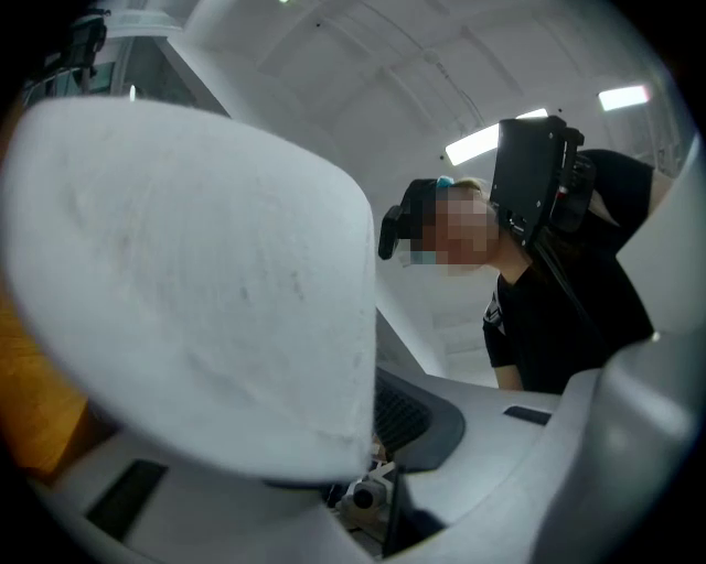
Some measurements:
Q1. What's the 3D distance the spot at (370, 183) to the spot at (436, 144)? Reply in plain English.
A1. Just about 3.5 ft.

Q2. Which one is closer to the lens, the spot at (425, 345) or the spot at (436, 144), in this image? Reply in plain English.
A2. The spot at (436, 144) is in front.

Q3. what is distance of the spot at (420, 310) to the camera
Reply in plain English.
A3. It's about 9.1 ft away.

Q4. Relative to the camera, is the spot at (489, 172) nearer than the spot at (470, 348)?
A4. yep

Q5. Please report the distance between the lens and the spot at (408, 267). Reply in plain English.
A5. Its depth is about 8.2 ft.

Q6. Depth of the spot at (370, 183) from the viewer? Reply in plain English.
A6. The camera is 7.3 ft from the spot at (370, 183).

